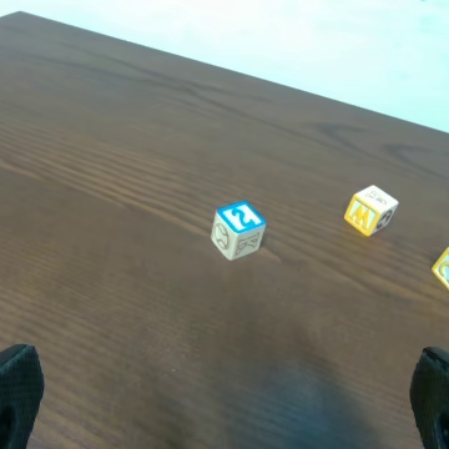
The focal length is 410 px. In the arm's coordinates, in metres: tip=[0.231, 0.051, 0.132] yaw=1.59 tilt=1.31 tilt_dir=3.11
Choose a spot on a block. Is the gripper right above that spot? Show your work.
Block: at (238, 225)
Going straight down, the gripper lands: below the picture
Offset right in the picture ≈ 0.029 m
Offset up in the picture ≈ 0.178 m
Picture right, in the arm's axes = (cos(yaw), sin(yaw)) = (cos(1.59), sin(1.59)) = (-0.019, 1.000)
Picture up, in the arm's axes = (-sin(yaw), cos(yaw)) = (-1.000, -0.019)
Move = offset right · picture right + offset up · picture up = 0.029 · (-0.019, 1.000) + 0.178 · (-1.000, -0.019) = (-0.179, 0.026) m
New position = tip + move = (0.231, 0.051) + (-0.179, 0.026) = (0.052, 0.077) m
Distance to move = √((-0.179)² + 0.026²) = 0.181 m
Lined up (within 0.02 m)? 0.181 ≥ 0.02, so no
